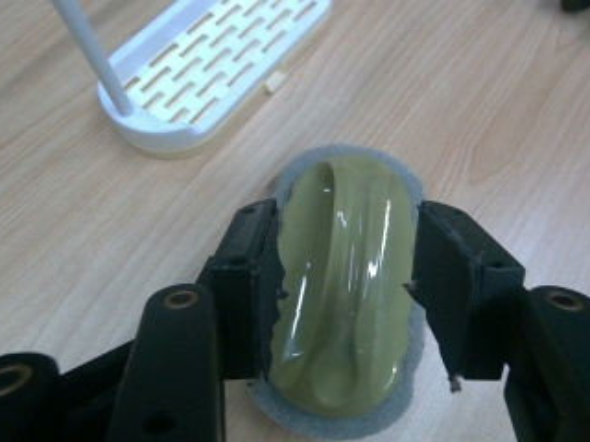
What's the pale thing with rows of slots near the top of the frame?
A slotted drain tray or holder
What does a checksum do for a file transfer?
It lets you check that the data arrived without being corrupted.
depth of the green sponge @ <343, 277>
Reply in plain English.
The green sponge @ <343, 277> has a depth from the camera of 15.3 centimeters.
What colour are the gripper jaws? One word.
Black
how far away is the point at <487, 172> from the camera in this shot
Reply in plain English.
The camera sees the point at <487, 172> at a depth of 22.7 centimeters.
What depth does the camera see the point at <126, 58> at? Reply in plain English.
Seen from the camera, the point at <126, 58> lies at a depth of 22.2 centimeters.
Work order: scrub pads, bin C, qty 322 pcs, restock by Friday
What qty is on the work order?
322 pcs
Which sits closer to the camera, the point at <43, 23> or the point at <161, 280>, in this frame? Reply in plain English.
Between the point at <43, 23> and the point at <161, 280>, the lens is nearest to the point at <161, 280>.
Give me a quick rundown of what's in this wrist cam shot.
A black two-jaw gripper is closing around a scrubbing sponge with a shiny olive-green plastic grip and a grey pad. Behind it is a white and cream slotted tray with a thin upright post, all on a light wood-grain surface.
